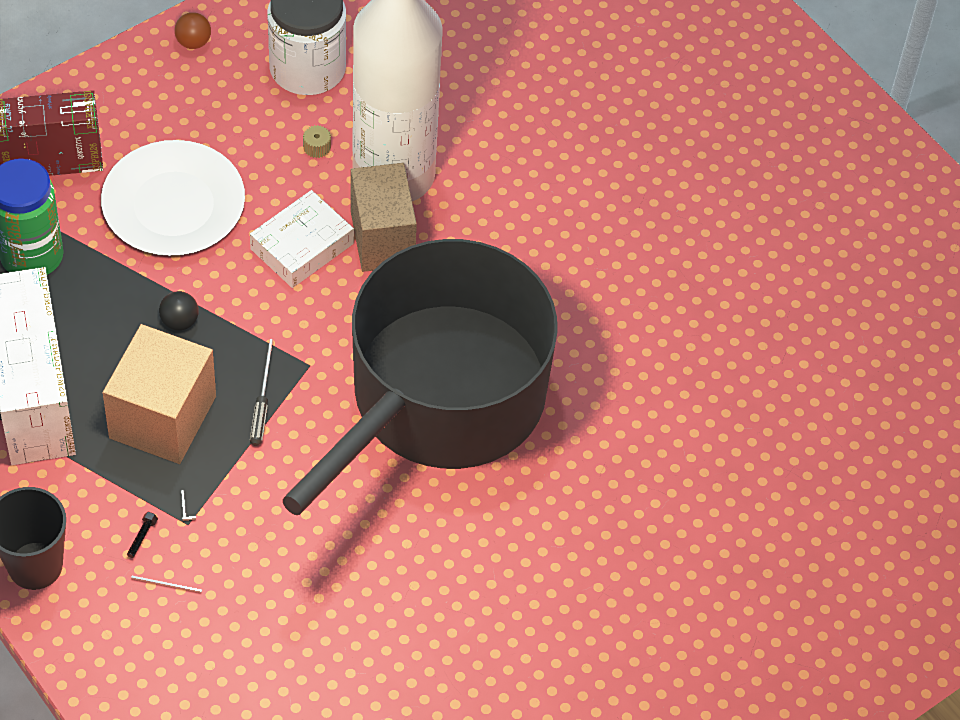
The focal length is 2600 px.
How far away from the viewer does the cup at (32,536) sit? I need it in m. Digits only.
Answer:
2.49
please estimate depth for the plate at (173,197)
I need it in m. Digits only.
Answer:
2.72
camera to the bolt at (147,523) distance pls
I need it in m. Digits only.
Answer:
2.50
Estimate the camera's range to the spot at pixel (734,644). I need it in m. Digits only.
Answer:
2.47
